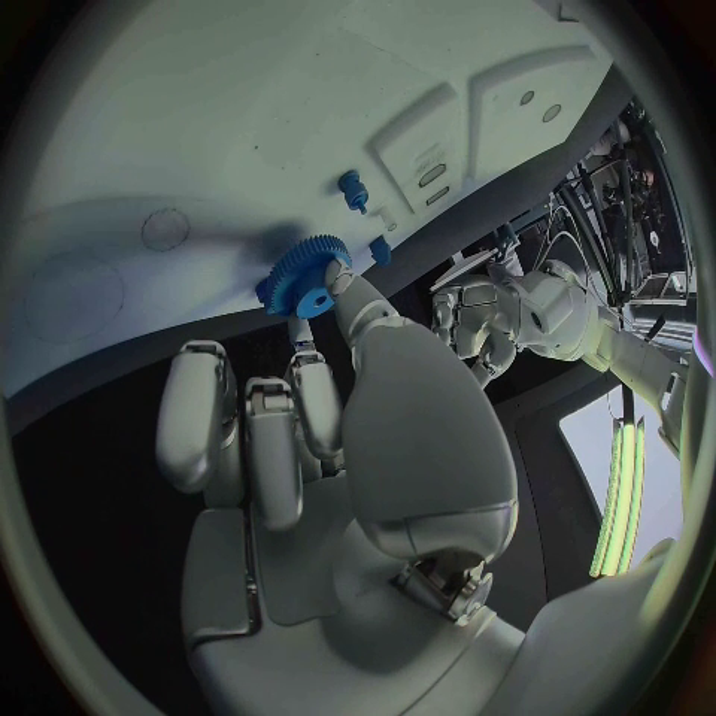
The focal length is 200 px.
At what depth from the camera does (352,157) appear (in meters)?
0.088

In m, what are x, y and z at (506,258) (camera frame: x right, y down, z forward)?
(1.077, -0.553, 1.096)

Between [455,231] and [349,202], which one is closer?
[349,202]

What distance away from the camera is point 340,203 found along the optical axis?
0.120 metres

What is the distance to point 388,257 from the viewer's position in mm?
199

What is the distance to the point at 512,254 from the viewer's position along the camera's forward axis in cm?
105.9

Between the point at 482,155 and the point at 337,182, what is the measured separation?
0.121m

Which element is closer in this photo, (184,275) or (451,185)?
(184,275)

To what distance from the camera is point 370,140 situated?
8.1 centimetres

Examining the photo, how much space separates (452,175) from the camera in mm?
126

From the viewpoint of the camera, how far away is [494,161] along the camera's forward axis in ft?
0.400

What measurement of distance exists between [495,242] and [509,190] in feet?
3.941

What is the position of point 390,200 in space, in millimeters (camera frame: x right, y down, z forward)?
(31, -103, 144)

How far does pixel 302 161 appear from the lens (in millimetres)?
76

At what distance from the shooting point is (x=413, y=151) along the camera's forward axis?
0.089m

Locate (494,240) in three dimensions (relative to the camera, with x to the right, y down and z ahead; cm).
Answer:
(97.9, -64.4, 109.1)

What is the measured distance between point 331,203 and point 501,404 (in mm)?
3407

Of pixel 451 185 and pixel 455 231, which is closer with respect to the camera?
pixel 451 185

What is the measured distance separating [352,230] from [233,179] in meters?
0.114

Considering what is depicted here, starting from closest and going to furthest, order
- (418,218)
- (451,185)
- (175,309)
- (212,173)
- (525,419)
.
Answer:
(212,173)
(175,309)
(451,185)
(418,218)
(525,419)

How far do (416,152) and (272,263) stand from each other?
118 mm

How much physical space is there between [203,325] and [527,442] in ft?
8.648

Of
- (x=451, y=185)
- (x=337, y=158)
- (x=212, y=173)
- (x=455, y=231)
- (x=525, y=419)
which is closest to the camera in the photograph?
(x=212, y=173)
